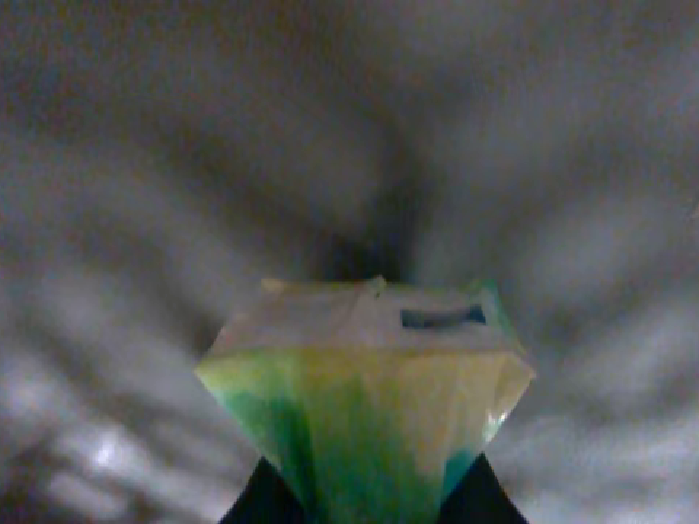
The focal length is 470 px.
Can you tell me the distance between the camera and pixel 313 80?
0.296ft

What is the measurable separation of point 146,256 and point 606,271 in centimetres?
9.8

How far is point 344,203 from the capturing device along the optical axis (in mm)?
97

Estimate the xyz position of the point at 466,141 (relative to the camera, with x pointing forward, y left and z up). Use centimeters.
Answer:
(8.9, -2.2, 2.3)

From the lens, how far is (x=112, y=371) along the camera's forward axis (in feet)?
0.391

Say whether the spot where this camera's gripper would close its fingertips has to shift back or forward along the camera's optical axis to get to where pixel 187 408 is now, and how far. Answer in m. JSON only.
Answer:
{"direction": "forward", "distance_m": 0.024}

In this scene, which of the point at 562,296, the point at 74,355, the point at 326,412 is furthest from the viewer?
the point at 74,355

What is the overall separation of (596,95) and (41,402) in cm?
14.6

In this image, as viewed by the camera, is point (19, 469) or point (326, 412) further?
point (19, 469)

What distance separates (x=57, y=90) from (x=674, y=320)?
0.442 feet

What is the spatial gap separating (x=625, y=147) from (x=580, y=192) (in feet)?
0.037

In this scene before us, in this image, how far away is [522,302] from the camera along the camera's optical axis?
0.318 ft

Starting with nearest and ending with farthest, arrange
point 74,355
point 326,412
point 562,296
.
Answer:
1. point 326,412
2. point 562,296
3. point 74,355

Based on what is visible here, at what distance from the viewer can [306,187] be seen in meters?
0.097

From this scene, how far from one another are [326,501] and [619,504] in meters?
0.085

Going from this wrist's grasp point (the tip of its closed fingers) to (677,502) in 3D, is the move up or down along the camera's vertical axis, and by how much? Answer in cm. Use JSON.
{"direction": "down", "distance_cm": 2.3}

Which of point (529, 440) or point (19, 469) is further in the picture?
point (19, 469)

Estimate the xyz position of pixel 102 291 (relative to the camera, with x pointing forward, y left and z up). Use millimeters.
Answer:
(112, 57, -7)

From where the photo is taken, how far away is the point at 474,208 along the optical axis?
0.093 metres

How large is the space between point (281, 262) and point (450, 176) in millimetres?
40

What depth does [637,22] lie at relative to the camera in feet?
0.256

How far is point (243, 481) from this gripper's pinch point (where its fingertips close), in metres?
0.049

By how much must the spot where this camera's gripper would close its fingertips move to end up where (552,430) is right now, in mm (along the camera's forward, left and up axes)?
(10, -42, -5)

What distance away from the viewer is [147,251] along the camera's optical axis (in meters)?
0.107

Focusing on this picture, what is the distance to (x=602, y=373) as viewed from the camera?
99 mm

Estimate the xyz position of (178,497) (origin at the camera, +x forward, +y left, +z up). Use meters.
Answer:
(0.129, 0.046, -0.063)
